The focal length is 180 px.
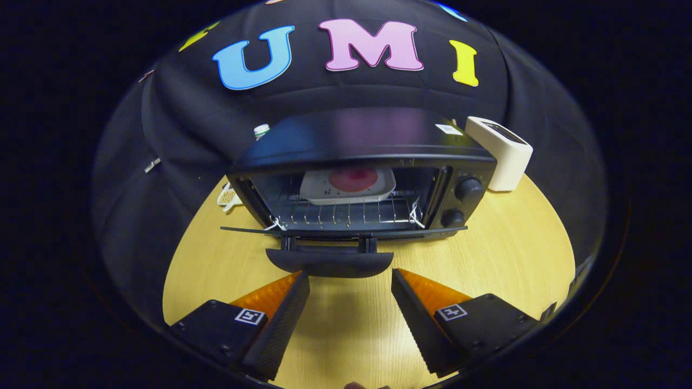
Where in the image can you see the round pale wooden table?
(507, 254)

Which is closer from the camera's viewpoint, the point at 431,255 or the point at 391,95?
the point at 431,255

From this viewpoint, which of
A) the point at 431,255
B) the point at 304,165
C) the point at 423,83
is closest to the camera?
the point at 304,165

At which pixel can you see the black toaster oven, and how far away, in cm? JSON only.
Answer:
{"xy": [373, 156], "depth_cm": 15.0}

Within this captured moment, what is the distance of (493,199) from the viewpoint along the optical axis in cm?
32.8

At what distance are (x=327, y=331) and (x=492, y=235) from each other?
0.354 meters

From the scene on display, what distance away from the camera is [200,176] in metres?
0.675

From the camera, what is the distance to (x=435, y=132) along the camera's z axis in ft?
0.622

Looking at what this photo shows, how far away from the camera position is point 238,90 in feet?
1.526

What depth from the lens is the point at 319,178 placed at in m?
0.319

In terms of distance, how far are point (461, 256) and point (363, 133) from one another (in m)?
0.277

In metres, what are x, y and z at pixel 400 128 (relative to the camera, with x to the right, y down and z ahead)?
(0.063, -0.106, 0.200)

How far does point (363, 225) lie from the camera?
249 millimetres

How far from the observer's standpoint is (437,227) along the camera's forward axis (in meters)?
0.236

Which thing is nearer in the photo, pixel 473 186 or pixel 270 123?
pixel 473 186

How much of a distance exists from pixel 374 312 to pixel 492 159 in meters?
0.274

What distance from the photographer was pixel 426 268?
0.252 metres

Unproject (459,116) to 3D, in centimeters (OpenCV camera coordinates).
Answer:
(51.0, -45.8, 62.8)

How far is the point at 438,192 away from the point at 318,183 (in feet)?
0.659

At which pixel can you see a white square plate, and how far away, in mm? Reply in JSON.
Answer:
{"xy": [348, 198], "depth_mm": 267}
